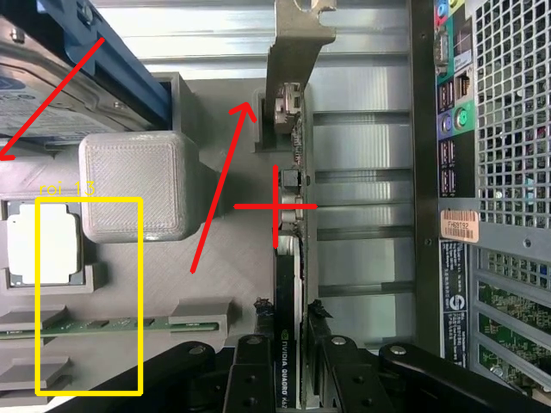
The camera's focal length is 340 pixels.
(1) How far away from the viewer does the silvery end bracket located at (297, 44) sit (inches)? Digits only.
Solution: 4.1
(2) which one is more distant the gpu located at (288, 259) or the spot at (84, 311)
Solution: spot at (84, 311)
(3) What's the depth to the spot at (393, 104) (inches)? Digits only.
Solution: 9.2
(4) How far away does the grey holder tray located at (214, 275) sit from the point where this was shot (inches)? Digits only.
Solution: 9.1
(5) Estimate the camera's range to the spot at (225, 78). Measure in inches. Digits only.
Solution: 9.0
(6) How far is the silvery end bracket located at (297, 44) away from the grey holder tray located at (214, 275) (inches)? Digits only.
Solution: 6.5
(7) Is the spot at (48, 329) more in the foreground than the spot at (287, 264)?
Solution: no
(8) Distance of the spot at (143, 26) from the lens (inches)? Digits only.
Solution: 9.0
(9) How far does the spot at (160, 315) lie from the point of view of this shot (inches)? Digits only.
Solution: 9.0
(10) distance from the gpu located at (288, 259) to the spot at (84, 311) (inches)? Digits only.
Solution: 6.4
